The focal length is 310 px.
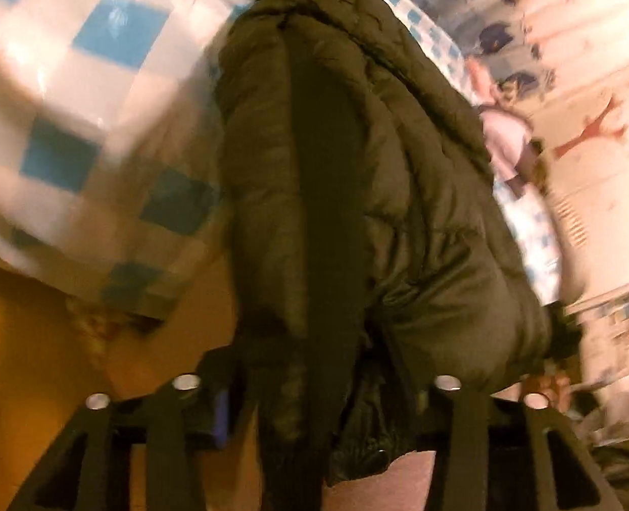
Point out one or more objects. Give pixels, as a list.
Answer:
- blue-and-white checked cover (53, 82)
- large dark olive puffer jacket (341, 178)

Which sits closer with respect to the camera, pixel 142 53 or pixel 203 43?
pixel 142 53

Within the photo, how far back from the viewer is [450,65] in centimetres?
95.0

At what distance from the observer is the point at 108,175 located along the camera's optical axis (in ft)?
0.59

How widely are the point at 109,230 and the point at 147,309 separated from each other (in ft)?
0.49

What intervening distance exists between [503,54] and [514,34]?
7.28 inches

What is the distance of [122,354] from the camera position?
39.7 centimetres

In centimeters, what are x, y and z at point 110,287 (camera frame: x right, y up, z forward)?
(-21.6, -3.6, 27.7)

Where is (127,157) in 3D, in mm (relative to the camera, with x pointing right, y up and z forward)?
(-130, 67, 179)

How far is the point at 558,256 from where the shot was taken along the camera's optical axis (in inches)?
41.50

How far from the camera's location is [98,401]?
6.3cm

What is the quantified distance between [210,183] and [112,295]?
18.3 centimetres

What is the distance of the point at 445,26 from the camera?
1.09 meters

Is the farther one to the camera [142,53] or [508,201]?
[508,201]

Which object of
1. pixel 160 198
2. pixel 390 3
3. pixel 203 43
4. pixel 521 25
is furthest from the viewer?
pixel 521 25

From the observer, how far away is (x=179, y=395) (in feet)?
0.23

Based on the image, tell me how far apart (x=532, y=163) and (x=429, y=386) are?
1197 millimetres

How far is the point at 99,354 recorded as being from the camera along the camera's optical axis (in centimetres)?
39.6
